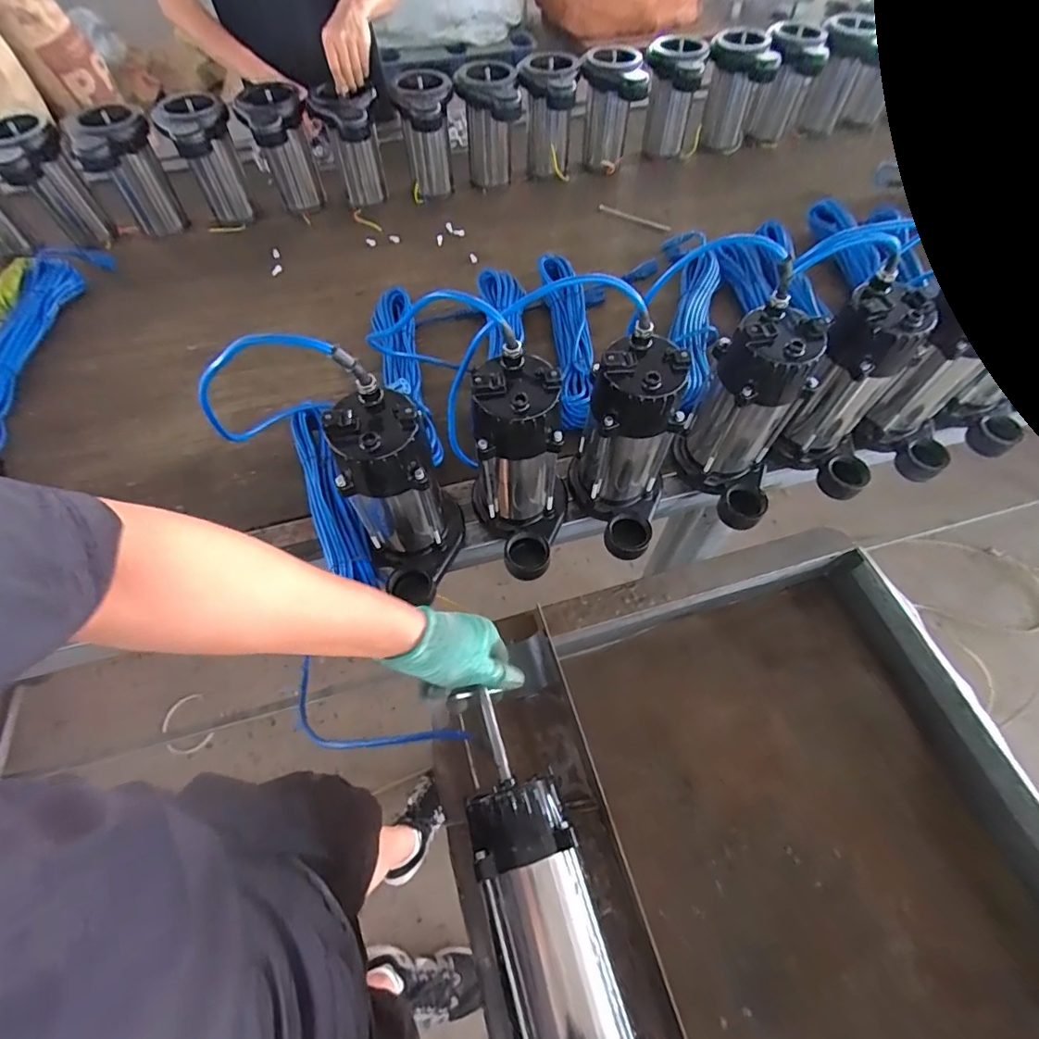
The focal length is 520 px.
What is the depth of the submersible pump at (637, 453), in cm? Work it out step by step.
Endpoints: (664, 338), (609, 553)
Actual size: about 25.3 cm
Apparent size = sqrt((664 - 609)^2 + (553 - 338)^2) = 222 px
Depth = focal length * actual size / apparent size = 520 * 25.3 / 222 = 59.3 cm
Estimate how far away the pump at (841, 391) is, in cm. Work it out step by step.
Endpoints: (899, 256), (799, 468)
Actual size: about 28.7 cm
Apparent size = sqrt((899 - 799)^2 + (468 - 256)^2) = 234 px
Depth = focal length * actual size / apparent size = 520 * 28.7 / 234 = 63.8 cm
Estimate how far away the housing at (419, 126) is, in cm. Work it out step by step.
Endpoints: (420, 68), (423, 201)
Actual size: about 25.9 cm
Apparent size = sqrt((423 - 420)^2 + (201 - 68)^2) = 133 px
Depth = focal length * actual size / apparent size = 520 * 25.9 / 133 = 101.3 cm
